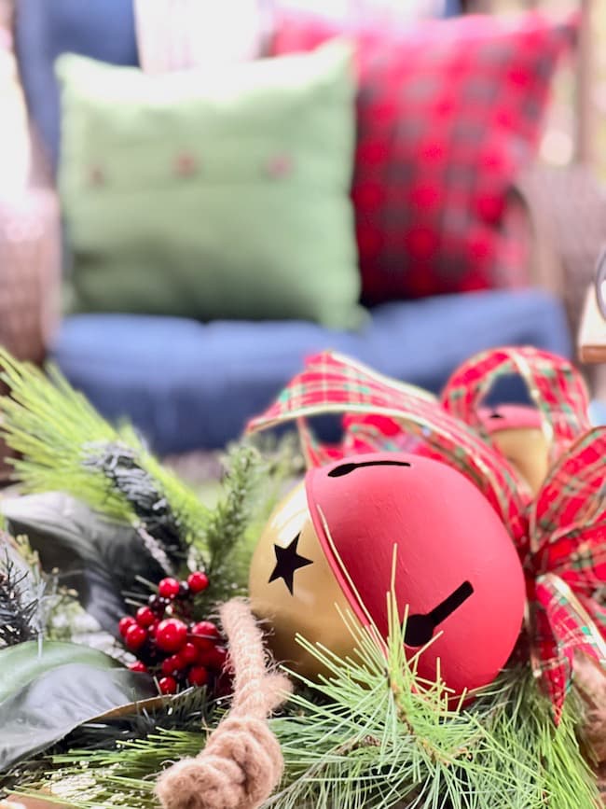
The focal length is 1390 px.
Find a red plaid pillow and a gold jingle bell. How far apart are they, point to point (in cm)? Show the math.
Red plaid pillow: pixel (440, 142), depth ≈ 212.2 cm
Gold jingle bell: pixel (519, 440), depth ≈ 113.8 cm
Gap across the image ≈ 43.1 cm
Depth gap = 212.2 - 113.8 = 98.4 cm
Distance = sqrt(gap across the image^2 + depth gap^2) = sqrt(43.1^2 + 98.4^2) = 107.4 cm
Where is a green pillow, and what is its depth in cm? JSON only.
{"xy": [213, 189], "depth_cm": 202.7}
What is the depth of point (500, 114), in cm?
212.4
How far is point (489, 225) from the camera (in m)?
2.126
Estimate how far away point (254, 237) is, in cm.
202.1
